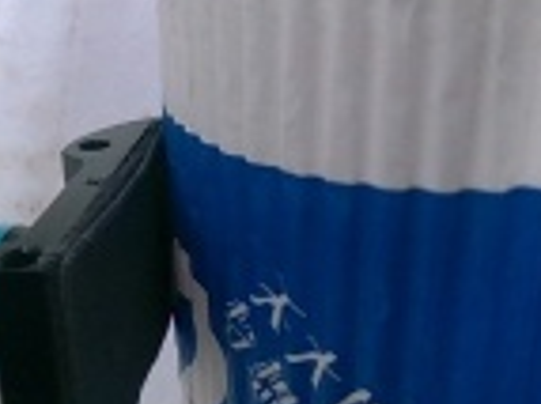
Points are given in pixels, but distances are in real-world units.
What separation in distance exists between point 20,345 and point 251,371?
0.021 metres

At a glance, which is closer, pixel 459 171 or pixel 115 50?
pixel 459 171

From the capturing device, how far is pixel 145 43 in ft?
0.700

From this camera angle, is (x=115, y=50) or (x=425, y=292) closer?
(x=425, y=292)

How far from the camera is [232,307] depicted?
0.080 metres

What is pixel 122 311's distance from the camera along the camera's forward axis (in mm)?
86

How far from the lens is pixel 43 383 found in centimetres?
7.6

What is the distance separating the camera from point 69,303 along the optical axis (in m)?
0.074

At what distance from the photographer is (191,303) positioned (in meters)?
0.088

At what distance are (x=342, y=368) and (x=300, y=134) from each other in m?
0.021

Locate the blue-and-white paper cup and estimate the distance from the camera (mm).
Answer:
(448, 266), 67 mm

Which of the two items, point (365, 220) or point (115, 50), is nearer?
point (365, 220)

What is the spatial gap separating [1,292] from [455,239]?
3.9 centimetres

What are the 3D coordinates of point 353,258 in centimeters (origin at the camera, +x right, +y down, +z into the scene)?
(0.7, 0.5, 7.0)

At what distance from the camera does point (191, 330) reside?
0.089m

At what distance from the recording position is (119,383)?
0.086m

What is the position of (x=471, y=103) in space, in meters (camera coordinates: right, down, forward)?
(0.016, -0.008, 0.062)

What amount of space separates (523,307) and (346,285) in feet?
0.050
